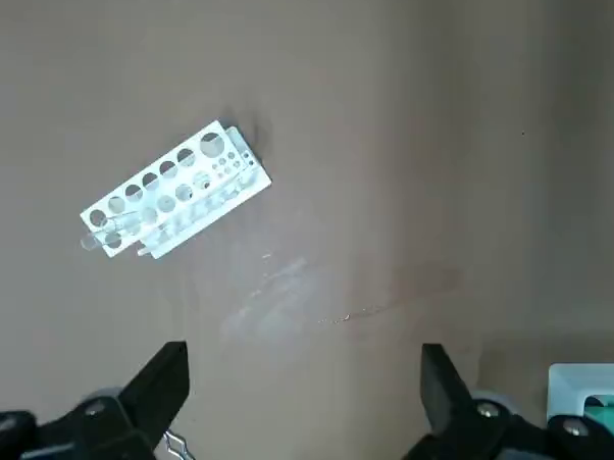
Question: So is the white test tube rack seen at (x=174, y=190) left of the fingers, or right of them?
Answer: left

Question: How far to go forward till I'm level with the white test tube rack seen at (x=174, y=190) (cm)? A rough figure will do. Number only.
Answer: 35

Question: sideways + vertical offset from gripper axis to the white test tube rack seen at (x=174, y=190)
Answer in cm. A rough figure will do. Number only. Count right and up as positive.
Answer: -19, 5

